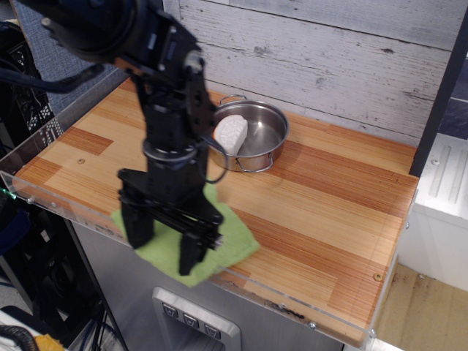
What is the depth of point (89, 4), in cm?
19.0
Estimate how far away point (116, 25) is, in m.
0.204
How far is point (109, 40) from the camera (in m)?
0.208
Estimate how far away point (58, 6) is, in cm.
17.8
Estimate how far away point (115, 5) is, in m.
0.205
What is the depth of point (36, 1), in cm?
18.1
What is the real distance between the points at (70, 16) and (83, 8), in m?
0.007
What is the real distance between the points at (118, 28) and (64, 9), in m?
0.030
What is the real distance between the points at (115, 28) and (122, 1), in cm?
1.2
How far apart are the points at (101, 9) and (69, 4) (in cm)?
2.0
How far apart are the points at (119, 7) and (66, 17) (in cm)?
2.6
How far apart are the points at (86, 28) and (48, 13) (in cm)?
1.6
